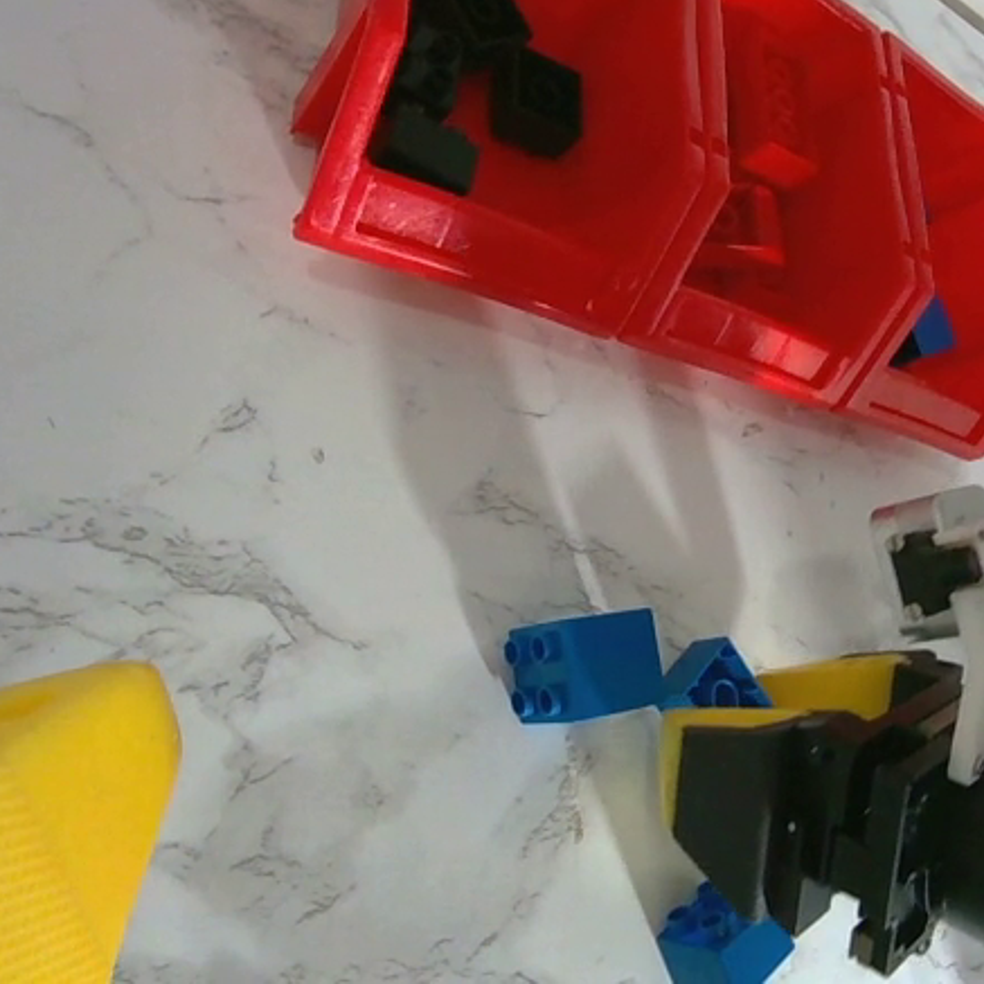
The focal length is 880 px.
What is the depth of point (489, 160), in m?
0.344
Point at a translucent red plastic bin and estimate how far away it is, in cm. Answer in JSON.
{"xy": [877, 197], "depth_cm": 38.7}
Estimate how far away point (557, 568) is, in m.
0.318
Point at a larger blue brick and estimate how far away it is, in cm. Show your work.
Location: (582, 667)
Opposite edges: (515, 678), (657, 657)
Apparent size = sqrt((657 - 515)^2 + (678 - 657)^2) = 144 px
Physical size: about 4.8 cm
Distance from the camera = focal length * physical size / apparent size = 880 * 4.8 / 144 = 29.3 cm
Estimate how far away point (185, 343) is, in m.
0.259
